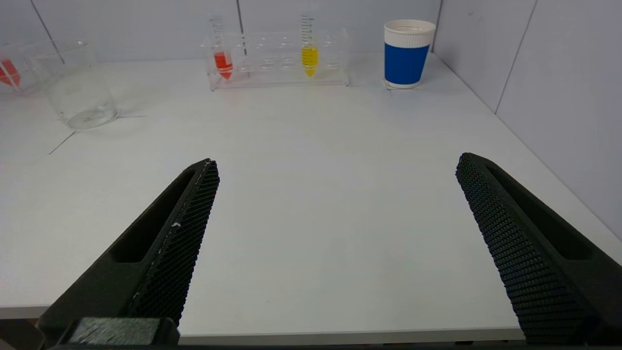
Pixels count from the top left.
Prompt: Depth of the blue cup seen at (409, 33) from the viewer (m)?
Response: 0.450

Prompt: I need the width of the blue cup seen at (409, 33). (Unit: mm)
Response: 62

